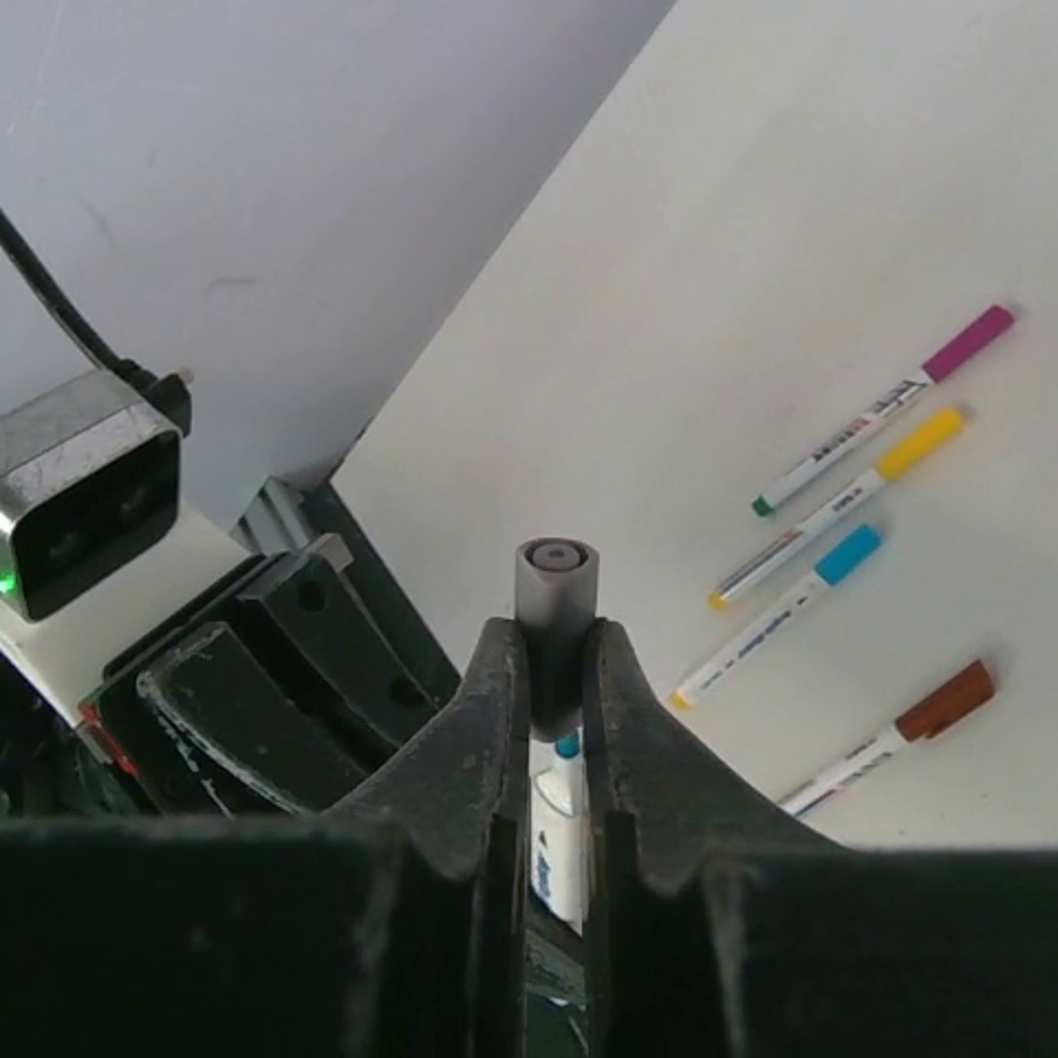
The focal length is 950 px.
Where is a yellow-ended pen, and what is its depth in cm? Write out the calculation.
Pixel: (944, 424)
Endpoints: (713, 604), (960, 412)
Span in the image = √((960 - 713)² + (604 - 412)²) = 313 px
Real span ≈ 14.0 cm
Distance = focal length × real span / span in the image = 950 × 14.0 / 313 = 42.5 cm
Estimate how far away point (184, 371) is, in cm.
68.3
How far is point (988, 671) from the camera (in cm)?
37.2
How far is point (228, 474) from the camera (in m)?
0.76
